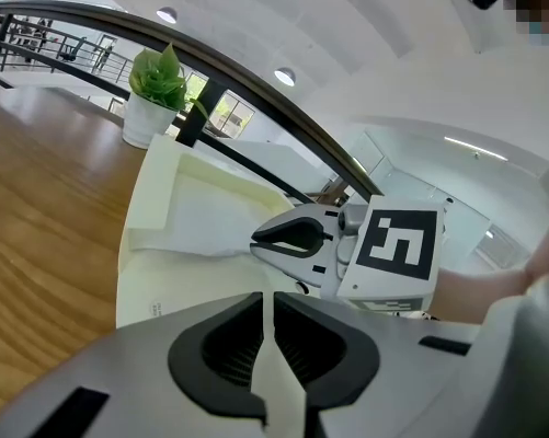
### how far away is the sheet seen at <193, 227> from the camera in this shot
20.4cm

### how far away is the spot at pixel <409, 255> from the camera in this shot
9.6cm

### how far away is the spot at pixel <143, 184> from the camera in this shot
12.2cm

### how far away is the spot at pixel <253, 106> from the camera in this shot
42.9cm

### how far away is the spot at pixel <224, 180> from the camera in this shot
31.9cm

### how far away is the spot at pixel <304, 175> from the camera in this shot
221.4cm

